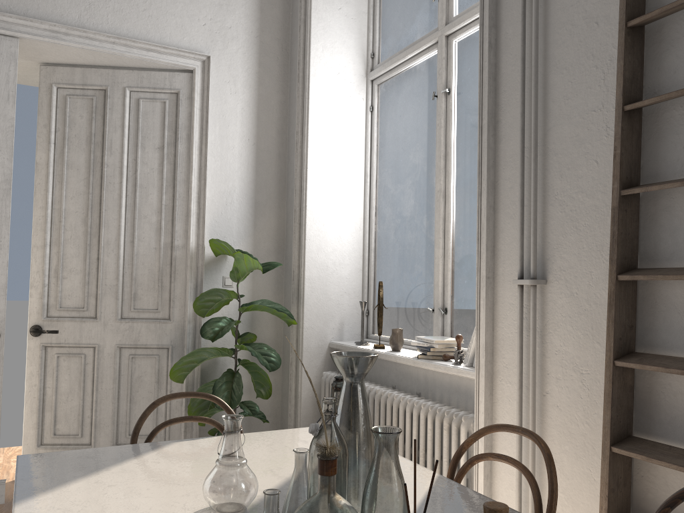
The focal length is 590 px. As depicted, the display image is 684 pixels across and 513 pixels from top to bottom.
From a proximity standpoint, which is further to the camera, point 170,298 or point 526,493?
point 170,298

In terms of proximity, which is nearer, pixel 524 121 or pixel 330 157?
pixel 524 121

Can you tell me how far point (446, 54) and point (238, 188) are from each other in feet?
5.58

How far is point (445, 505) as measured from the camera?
1.48 metres

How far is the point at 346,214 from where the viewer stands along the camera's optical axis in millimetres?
4249

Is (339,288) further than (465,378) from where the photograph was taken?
Yes

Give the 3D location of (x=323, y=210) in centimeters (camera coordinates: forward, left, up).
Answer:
(417, 13, 36)

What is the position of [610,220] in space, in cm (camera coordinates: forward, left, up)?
(193, -87, 14)

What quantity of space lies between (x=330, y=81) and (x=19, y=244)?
1648 inches

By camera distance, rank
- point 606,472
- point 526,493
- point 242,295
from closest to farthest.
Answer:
1. point 606,472
2. point 526,493
3. point 242,295

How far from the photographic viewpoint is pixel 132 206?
4.09 metres

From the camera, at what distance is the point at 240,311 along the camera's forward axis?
12.6 ft

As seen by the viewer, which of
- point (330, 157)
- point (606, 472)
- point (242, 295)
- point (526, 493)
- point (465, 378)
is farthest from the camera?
point (330, 157)

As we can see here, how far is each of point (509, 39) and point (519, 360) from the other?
127cm

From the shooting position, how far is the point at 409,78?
3.94m

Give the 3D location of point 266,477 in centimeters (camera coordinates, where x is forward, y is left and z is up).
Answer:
(167, 21, -61)

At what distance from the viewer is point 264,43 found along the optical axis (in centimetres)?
439

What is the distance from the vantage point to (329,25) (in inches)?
167

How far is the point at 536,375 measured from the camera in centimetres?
219

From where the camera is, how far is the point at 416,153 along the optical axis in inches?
151

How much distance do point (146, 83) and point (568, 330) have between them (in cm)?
332

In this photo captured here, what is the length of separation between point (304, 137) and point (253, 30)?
0.94m

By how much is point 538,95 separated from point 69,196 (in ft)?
10.5
